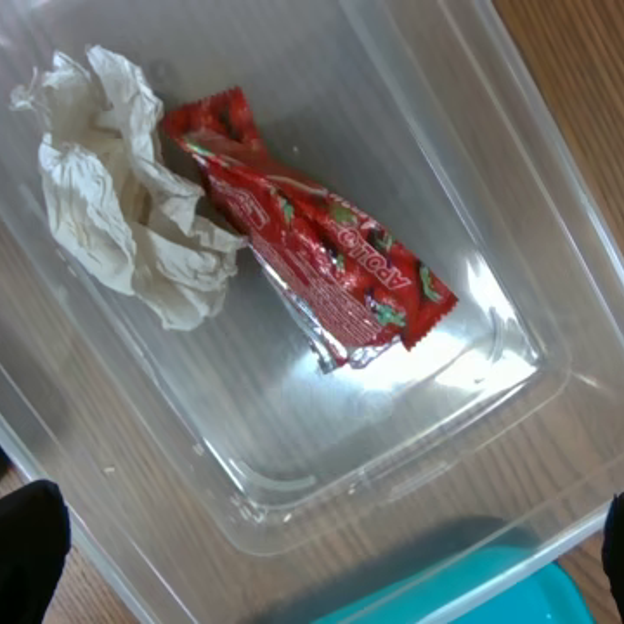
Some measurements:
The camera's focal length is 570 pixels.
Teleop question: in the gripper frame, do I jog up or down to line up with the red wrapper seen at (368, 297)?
down
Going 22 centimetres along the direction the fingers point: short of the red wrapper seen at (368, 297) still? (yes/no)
no
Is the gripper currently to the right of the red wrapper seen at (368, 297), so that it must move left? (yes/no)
no
